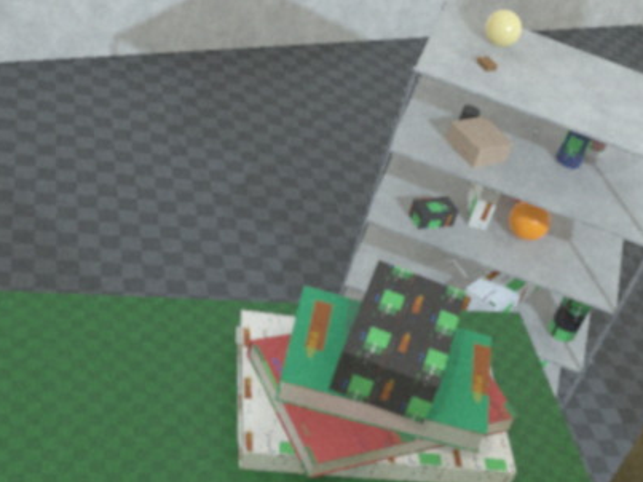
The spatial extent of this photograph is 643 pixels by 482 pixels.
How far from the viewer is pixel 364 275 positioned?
2.24m

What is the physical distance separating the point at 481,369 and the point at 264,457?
205 mm

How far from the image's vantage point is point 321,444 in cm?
85.7

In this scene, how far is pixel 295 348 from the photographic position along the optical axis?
2.945 feet

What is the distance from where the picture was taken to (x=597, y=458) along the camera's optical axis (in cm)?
224.2

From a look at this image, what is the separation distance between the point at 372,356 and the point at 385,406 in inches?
1.88

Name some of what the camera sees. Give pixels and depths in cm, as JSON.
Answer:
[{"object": "box", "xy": [399, 342], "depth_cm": 86.3}]

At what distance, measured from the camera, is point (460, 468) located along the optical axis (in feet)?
2.94

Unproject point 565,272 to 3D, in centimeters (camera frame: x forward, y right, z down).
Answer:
(212.4, 48.8, 6.2)

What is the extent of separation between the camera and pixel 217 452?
88.0cm

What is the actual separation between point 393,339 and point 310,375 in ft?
0.24

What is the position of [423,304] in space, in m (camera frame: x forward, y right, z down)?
(0.906, 0.086, 0.053)

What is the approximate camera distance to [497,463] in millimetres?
908

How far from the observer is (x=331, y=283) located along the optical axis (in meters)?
2.48

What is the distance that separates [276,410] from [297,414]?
2.8 cm
